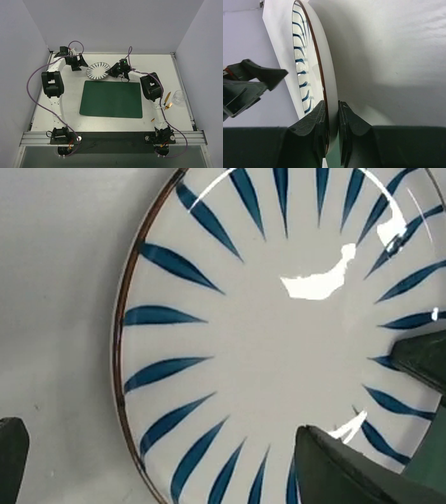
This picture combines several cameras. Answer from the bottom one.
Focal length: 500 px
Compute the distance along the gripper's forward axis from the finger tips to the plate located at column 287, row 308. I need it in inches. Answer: 3.6
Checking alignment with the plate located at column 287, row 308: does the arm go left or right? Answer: right
